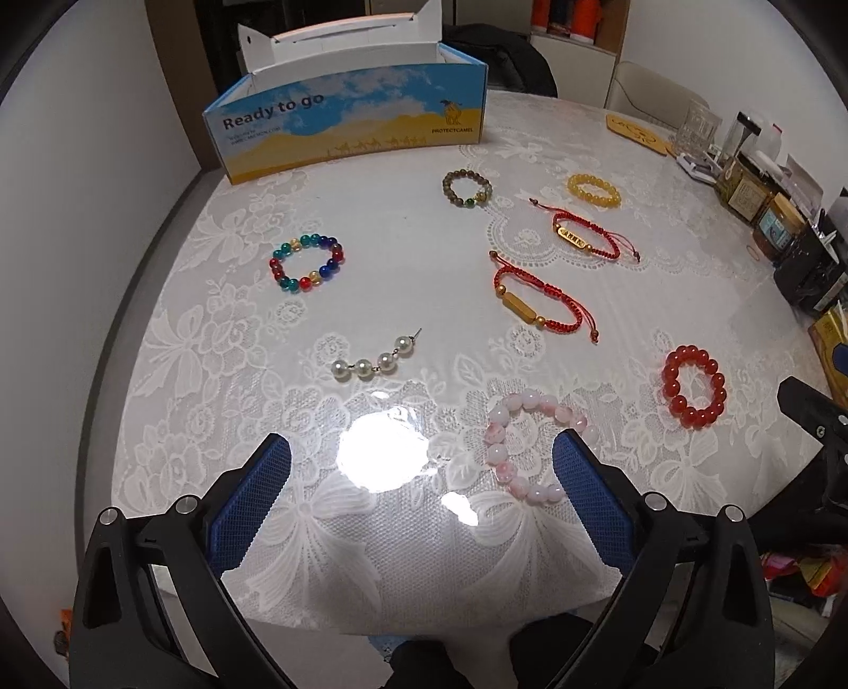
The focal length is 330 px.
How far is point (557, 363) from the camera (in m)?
0.212
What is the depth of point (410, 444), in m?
0.189
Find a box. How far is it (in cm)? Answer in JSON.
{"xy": [366, 85], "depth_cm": 27.2}
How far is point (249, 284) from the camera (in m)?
0.253
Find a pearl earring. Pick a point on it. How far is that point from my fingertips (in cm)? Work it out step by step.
Where the fingertips would meet: pixel (420, 433), depth ≈ 13.1 cm
Pearl earring: pixel (387, 362), depth ≈ 20.7 cm
Forward = object depth - fingertip depth = 20.7 - 13.1 = 7.6 cm
Right of the fingertips ≈ -2.1 cm
Down from the fingertips ≈ -2.6 cm
Straight-line distance = sqrt(forward^2 + right^2 + down^2) = sqrt(7.6^2 + (-2.1)^2 + (-2.6)^2) = 8.3 cm
